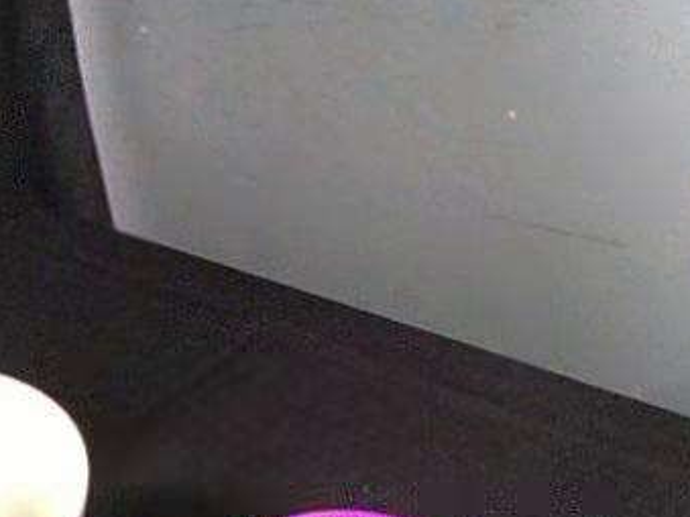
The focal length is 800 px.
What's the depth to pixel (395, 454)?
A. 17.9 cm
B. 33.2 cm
B
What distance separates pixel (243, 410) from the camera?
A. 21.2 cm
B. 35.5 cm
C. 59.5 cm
B
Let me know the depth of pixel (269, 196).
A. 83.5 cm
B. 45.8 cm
A
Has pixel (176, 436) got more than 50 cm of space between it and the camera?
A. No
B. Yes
A
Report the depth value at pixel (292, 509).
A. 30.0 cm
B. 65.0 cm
A
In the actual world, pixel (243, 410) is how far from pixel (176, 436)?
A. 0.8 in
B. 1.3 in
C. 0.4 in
B
